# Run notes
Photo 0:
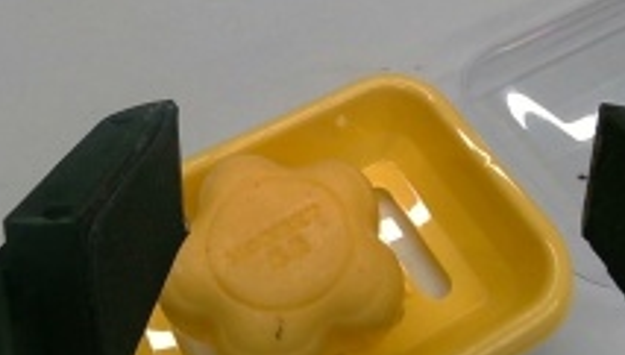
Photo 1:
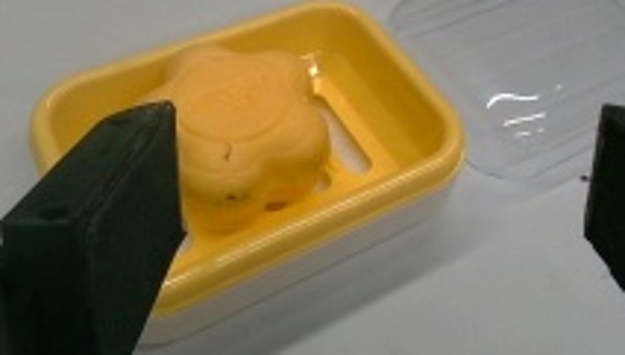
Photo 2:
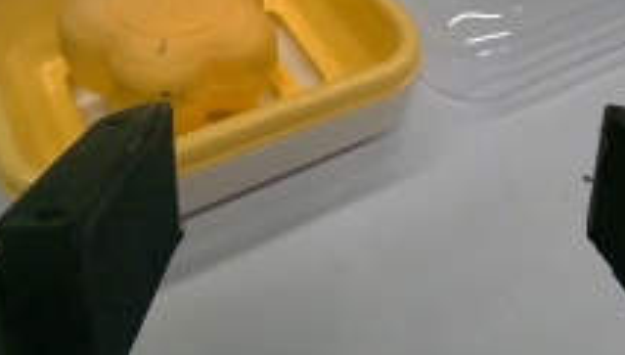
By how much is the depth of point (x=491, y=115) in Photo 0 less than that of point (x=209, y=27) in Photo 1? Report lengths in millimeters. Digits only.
48
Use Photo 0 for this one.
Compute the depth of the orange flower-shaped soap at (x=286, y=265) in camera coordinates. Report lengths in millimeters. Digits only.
163
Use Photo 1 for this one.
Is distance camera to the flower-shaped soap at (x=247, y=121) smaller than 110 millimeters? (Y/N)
N.
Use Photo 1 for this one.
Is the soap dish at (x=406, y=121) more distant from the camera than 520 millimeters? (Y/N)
N.
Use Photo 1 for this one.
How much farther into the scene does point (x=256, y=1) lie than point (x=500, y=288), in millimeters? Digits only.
79
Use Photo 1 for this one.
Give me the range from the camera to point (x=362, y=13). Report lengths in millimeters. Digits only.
243
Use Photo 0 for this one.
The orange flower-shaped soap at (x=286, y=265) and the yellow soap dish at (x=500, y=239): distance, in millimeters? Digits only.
68
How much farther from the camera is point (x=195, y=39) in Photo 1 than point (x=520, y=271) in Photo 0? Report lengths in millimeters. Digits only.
46
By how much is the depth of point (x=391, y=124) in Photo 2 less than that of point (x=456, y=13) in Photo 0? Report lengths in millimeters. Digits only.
57
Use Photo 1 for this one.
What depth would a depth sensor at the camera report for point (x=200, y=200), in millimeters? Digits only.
192
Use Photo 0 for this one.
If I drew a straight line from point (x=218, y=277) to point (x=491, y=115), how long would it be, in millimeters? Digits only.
128
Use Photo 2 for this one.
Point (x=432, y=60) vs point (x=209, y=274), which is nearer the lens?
point (x=209, y=274)
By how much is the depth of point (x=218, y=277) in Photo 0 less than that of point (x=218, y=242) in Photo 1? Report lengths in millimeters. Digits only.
43
